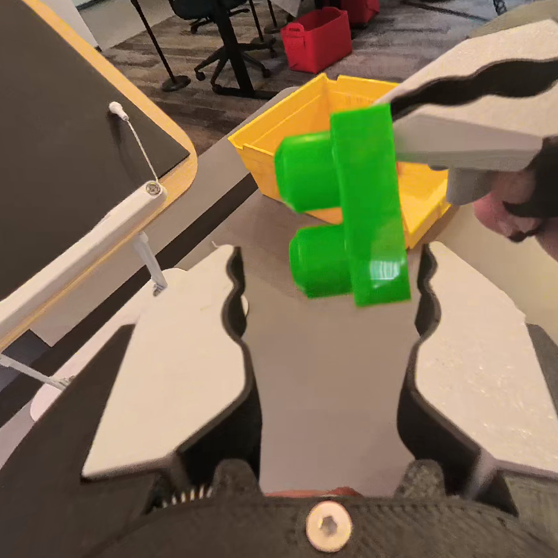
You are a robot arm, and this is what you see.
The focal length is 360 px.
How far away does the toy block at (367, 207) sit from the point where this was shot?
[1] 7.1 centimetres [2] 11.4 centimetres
[2]
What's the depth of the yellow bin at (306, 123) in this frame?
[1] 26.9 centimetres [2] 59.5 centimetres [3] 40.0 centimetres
[2]
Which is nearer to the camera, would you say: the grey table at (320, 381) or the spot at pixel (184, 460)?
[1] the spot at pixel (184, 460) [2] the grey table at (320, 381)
[1]
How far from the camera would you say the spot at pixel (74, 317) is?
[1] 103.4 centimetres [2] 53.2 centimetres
[2]
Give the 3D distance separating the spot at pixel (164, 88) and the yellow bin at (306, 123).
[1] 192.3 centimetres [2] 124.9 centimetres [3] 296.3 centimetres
[3]
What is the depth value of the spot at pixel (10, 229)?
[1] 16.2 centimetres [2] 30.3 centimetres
[2]
